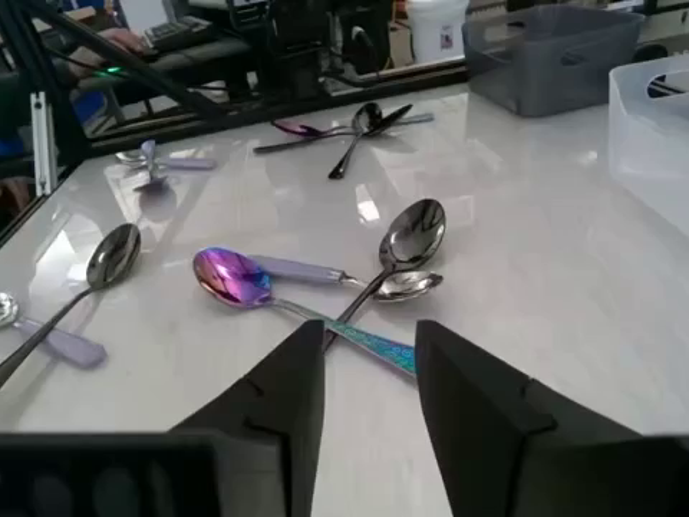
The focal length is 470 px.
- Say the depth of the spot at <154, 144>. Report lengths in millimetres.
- Maybe 693 millimetres.
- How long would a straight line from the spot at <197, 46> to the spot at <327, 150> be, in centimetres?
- Straight line: 34.3 centimetres.
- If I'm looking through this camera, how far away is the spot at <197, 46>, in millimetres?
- The depth is 738 millimetres.
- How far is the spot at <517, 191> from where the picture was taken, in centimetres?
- 40.9 centimetres or so.
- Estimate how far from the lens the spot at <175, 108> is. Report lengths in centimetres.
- Maybe 78.9 centimetres.
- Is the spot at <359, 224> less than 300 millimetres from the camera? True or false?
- false
